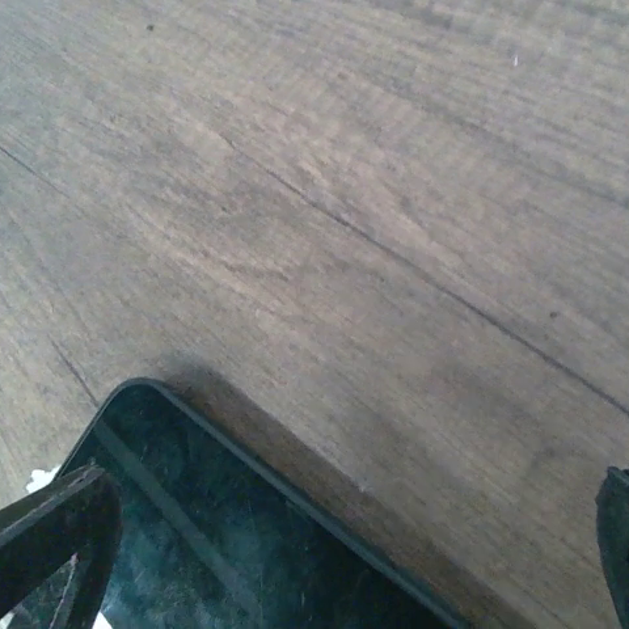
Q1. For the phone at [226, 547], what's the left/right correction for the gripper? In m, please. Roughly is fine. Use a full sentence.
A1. The left/right displacement of the phone at [226, 547] relative to the tool tip is 0.03 m to the left.

